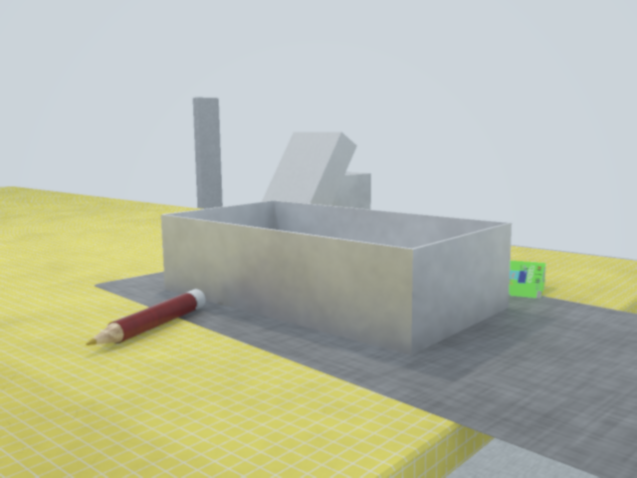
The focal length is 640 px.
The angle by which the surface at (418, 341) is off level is 90 degrees.
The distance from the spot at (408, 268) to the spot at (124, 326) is 22 cm.
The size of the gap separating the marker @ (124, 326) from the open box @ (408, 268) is 2 cm.
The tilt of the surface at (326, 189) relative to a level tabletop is 90 degrees.
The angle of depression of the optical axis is 10 degrees.
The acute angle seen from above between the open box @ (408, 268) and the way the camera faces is 49 degrees.
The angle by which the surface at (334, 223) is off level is 90 degrees.
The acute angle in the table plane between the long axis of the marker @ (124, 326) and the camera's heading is 25 degrees.
